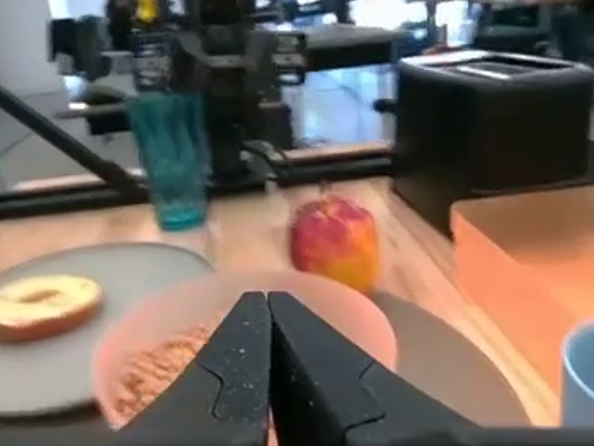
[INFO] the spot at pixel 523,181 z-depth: 53.6 cm
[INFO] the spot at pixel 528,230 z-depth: 48.8 cm
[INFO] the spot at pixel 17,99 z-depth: 67.3 cm
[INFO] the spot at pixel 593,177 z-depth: 56.9 cm
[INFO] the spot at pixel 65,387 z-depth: 37.0 cm
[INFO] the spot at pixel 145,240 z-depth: 62.5 cm
